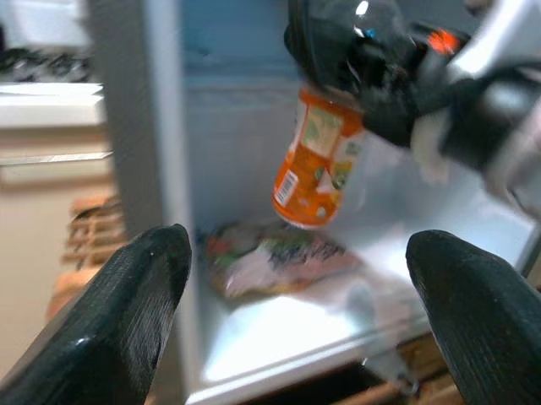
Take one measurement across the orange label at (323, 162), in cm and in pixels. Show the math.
True size ~ 4.9 cm
Endpoints: (286, 152), (351, 170)
Size in pixels = sqrt((351 - 286)**2 + (170 - 152)**2) = 67 px
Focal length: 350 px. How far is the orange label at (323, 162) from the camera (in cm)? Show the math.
Distance from the camera = focal length * true size / size in pixels = 350 * 4.9 / 67 = 25.6 cm
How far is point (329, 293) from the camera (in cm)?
34.2
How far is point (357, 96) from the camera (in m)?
0.19
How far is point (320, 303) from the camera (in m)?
0.33
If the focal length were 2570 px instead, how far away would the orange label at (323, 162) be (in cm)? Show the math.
Distance from the camera = focal length * true size / size in pixels = 2570 * 4.9 / 67 = 188.0 cm
